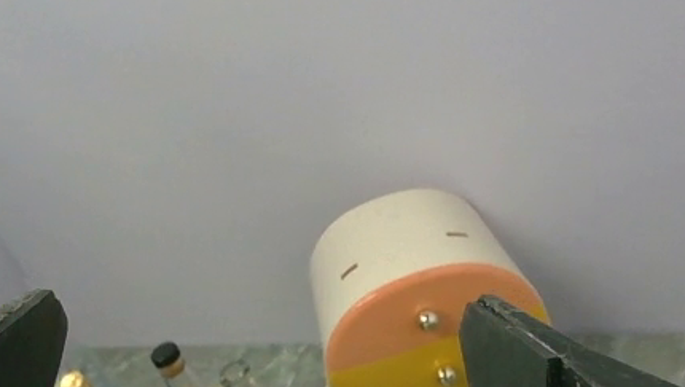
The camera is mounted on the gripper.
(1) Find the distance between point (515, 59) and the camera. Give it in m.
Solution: The depth is 0.712 m.
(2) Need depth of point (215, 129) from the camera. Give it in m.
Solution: Approximately 0.848 m.
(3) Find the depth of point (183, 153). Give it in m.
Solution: Close to 0.882 m.
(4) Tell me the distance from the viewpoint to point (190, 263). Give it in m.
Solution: The depth is 0.986 m.
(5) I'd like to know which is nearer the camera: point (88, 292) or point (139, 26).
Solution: Point (139, 26) is closer.
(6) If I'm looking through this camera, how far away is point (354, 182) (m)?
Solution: 0.840 m from the camera.
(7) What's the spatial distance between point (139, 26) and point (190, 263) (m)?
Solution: It's about 0.352 m.
